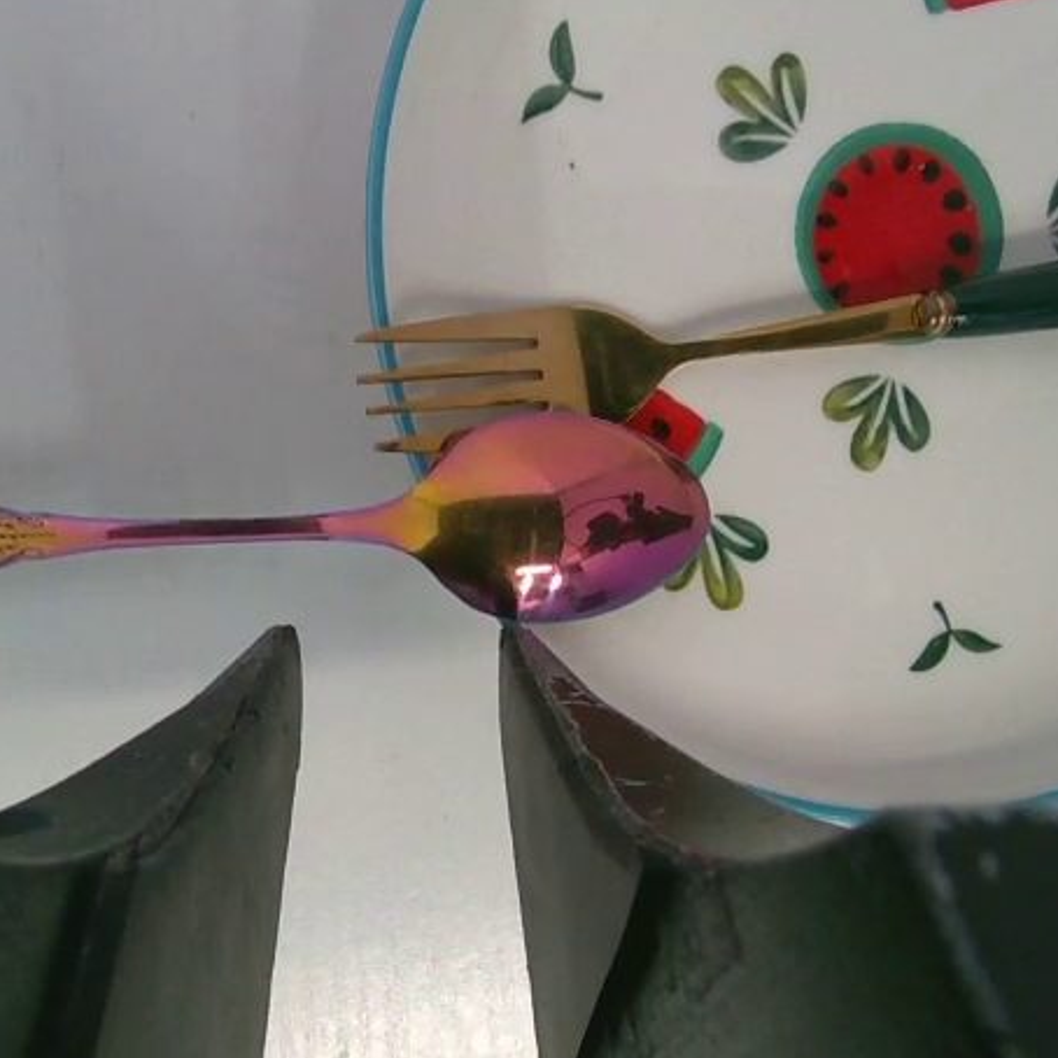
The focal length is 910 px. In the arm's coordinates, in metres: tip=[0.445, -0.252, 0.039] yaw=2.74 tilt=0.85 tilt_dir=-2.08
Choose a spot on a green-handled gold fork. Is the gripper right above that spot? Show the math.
Green-handled gold fork: at (576, 360)
Spot straight below the gripper: (385, 632)
Offset right in the image: about 0.034 m
Offset up in the image: about 0.049 m
Image right, in the arm's axes = (cos(yaw), sin(yaw)) = (cos(2.74), sin(2.74)) = (-0.920, 0.391)
Image up, in the arm's axes = (-sin(yaw), cos(yaw)) = (-0.391, -0.920)
Move = offset right * image right + offset up * image up = 0.034 * (-0.920, 0.391) + 0.049 * (-0.391, -0.920) = (-0.050, -0.032) m
New position = tip + move = (0.445, -0.252) + (-0.050, -0.032) = (0.395, -0.284) m
Length of the move = sqrt((-0.050)^2 + (-0.032)^2) = 0.059 m
Lined up (within 0.02 m)? 0.059 >= 0.02, so no
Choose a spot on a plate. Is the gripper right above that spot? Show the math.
Plate: at (907, 616)
Spot straight below the gripper: (385, 632)
Offset right in the image: about 0.100 m
Offset up in the image: about 0.001 m
Image right, in the arm's axes = (cos(yaw), sin(yaw)) = (cos(2.74), sin(2.74)) = (-0.920, 0.391)
Image up, in the arm's axes = (-sin(yaw), cos(yaw)) = (-0.391, -0.920)
Move = offset right * image right + offset up * image up = 0.100 * (-0.920, 0.391) + 0.001 * (-0.391, -0.920) = (-0.092, 0.038) m
New position = tip + move = (0.445, -0.252) + (-0.092, 0.038) = (0.353, -0.214) m
Length of the move = sqrt((-0.092)^2 + 0.038^2) = 0.100 m
Lined up (within 0.02 m)? 0.100 >= 0.02, so no
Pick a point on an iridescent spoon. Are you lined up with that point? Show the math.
Iridescent spoon: at (555, 513)
Spot straight below the gripper: (385, 632)
Offset right in the image: about 0.026 m
Offset up in the image: about 0.022 m
Image right, in the arm's axes = (cos(yaw), sin(yaw)) = (cos(2.74), sin(2.74)) = (-0.920, 0.391)
Image up, in the arm's axes = (-sin(yaw), cos(yaw)) = (-0.391, -0.920)
Move = offset right * image right + offset up * image up = 0.026 * (-0.920, 0.391) + 0.022 * (-0.391, -0.920) = (-0.033, -0.010) m
New position = tip + move = (0.445, -0.252) + (-0.033, -0.010) = (0.412, -0.262) m
Length of the move = sqrt((-0.033)^2 + (-0.010)^2) = 0.034 m
Lined up (within 0.02 m)? 0.034 >= 0.02, so no
